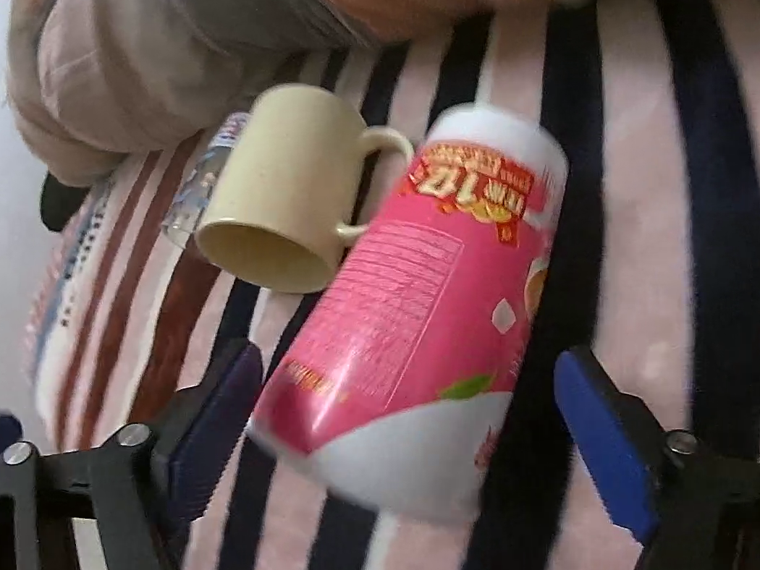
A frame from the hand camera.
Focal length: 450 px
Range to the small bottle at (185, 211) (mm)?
284 mm
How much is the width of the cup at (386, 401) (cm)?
6 cm
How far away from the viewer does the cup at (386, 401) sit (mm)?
102 mm
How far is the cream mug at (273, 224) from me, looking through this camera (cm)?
20 cm
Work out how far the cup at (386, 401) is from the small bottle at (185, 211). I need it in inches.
9 in
